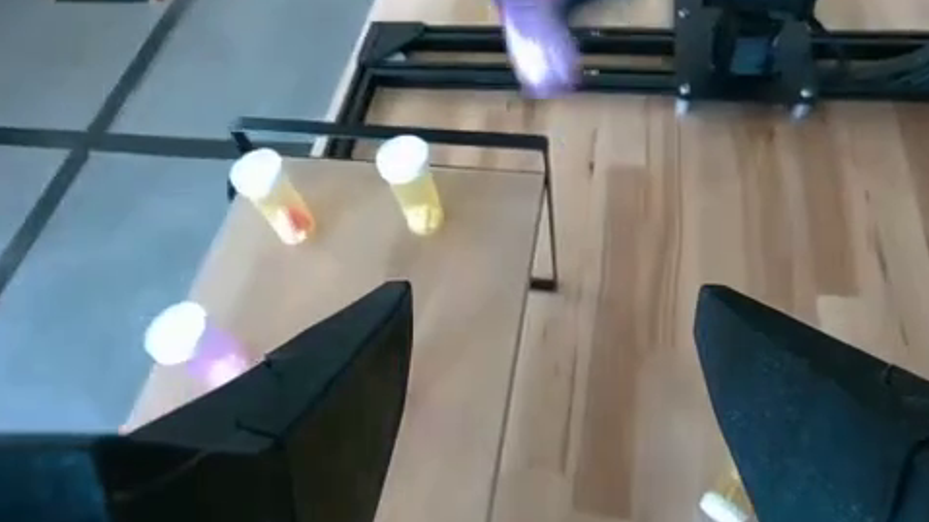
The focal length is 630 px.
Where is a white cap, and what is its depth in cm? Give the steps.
Position in the image: (177, 328)
Endpoints: (161, 364), (187, 301)
Size in the image = sqrt((187 - 161)^2 + (364 - 301)^2) = 68 px
Physical size: about 2.9 cm
Depth = focal length * physical size / size in the image = 630 * 2.9 / 68 = 26.9 cm
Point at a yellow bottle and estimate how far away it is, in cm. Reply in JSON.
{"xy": [404, 171], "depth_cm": 32.2}
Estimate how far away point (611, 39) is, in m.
0.62
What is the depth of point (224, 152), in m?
1.77
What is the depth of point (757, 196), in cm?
52.5
